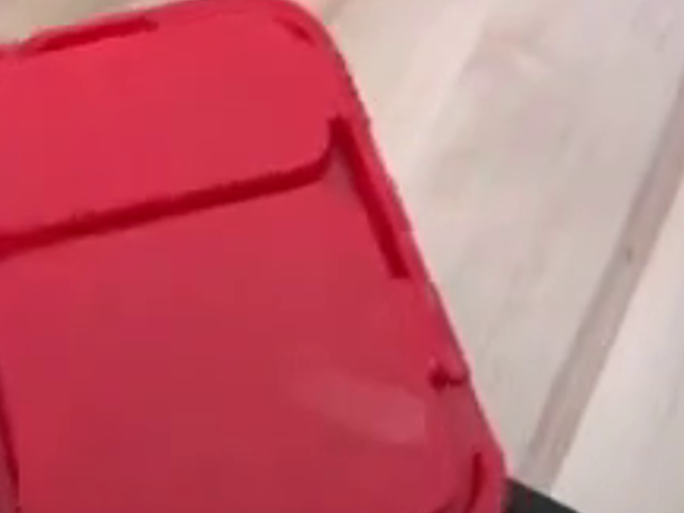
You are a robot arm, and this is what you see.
- Say which is more distant from the camera: the surface at (650,489) or the surface at (315,197).
= surface at (650,489)
- Depth estimate for the surface at (109,378), please. Measure in inches. Digits only.
= 3.3
- Is the surface at (163,254) further away from the camera than the surface at (672,476)? True or false?
= False
- For this image, is the surface at (489,36) less than 3 inches away from the camera? True or false?
= False
- Please tell me the depth of the surface at (527,422) as seen from the camera. Measure in inches. Digits only.
= 7.1
- What's the spatial distance between the surface at (672,476) and the surface at (315,197)? Measure in inches. Digits only.
= 4.3
